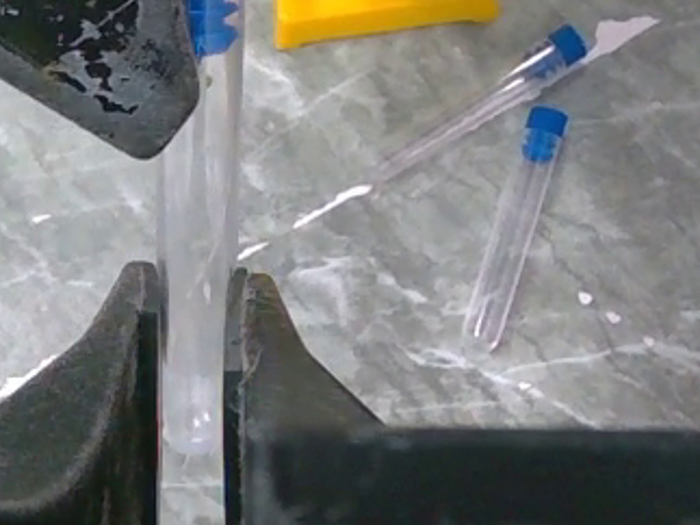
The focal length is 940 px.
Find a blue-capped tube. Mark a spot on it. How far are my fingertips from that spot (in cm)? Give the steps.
Where the fingertips would meet: pixel (210, 292), depth ≈ 14.9 cm
Blue-capped tube: pixel (519, 205), depth ≈ 32.0 cm
Ahead = object depth - fingertip depth = 32.0 - 14.9 = 17.1 cm
Right of the fingertips ≈ 9.8 cm
Down from the fingertips ≈ -0.8 cm
Distance = sqrt(ahead^2 + right^2 + down^2) = sqrt(17.1^2 + 9.8^2 + (-0.8)^2) = 19.7 cm
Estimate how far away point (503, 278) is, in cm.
31.6
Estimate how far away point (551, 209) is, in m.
0.32
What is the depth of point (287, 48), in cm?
34.4
